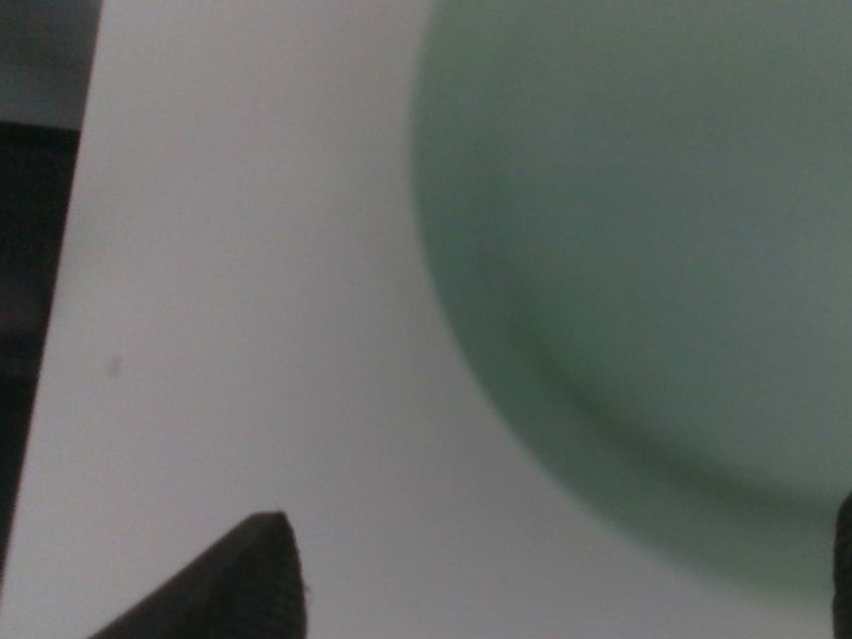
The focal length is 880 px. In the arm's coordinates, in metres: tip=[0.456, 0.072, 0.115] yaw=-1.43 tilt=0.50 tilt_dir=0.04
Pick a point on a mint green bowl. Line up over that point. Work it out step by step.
Mint green bowl: pixel (800, 252)
Where the gripper would land: (547, 530)
Gap right in the image ≈ 0.063 m
Gap up in the image ≈ 0.065 m
Image right, in the arm's axes = (cos(yaw), sin(yaw)) = (cos(-1.43), sin(-1.43)) = (0.140, -0.990)
Image up, in the arm's axes = (-sin(yaw), cos(yaw)) = (0.990, 0.140)
Move = gap right · image right + gap up · image up = 0.063 · (0.140, -0.990) + 0.065 · (0.990, 0.140) = (0.073, -0.053) m
Goal = tip + move = (0.456, 0.072) + (0.073, -0.053) = (0.529, 0.019) m
Length of the move = √(0.073² + (-0.053)²) = 0.090 m
Lined up before the move (within 0.02 m)? 0.090 ≥ 0.02, so no
